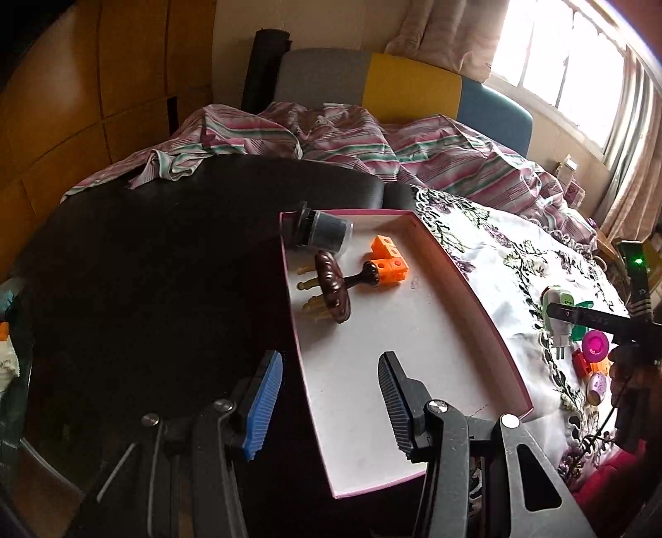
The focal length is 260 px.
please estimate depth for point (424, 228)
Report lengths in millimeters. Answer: 320 millimeters
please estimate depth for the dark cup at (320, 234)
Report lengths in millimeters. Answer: 275 millimeters
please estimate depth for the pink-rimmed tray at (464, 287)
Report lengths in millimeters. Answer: 257 millimeters
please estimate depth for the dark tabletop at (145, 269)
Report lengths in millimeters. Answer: 265 millimeters
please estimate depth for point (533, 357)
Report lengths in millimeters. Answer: 237 millimeters
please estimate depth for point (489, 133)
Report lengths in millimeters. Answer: 739 millimeters
